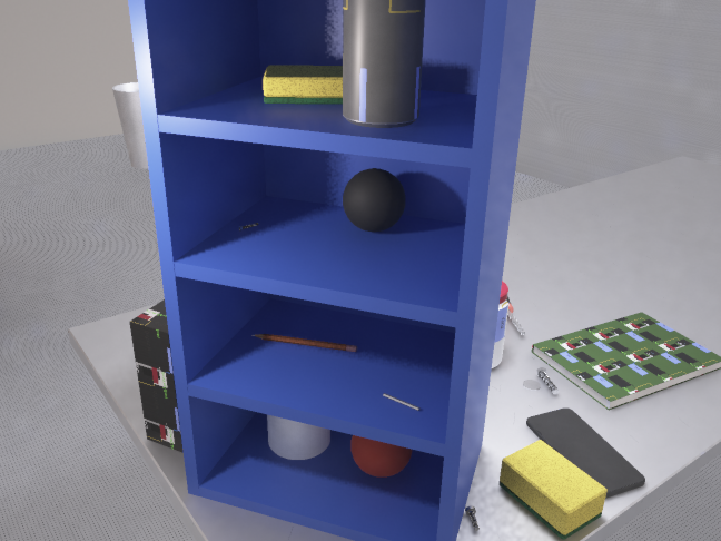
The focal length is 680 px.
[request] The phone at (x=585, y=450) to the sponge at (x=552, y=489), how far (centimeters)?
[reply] A straight line from the phone at (x=585, y=450) to the sponge at (x=552, y=489) would be 12.9 cm long.
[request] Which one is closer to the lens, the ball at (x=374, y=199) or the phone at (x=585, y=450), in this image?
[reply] Between the ball at (x=374, y=199) and the phone at (x=585, y=450), the one that comes first in depth is the ball.
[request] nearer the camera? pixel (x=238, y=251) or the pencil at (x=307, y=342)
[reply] Of pixel (x=238, y=251) and the pencil at (x=307, y=342), nearest the camera position is pixel (x=238, y=251).
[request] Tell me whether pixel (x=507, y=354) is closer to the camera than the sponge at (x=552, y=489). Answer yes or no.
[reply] no
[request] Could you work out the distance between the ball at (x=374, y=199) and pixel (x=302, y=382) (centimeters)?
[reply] The Euclidean distance from the ball at (x=374, y=199) to pixel (x=302, y=382) measures 20.7 cm.
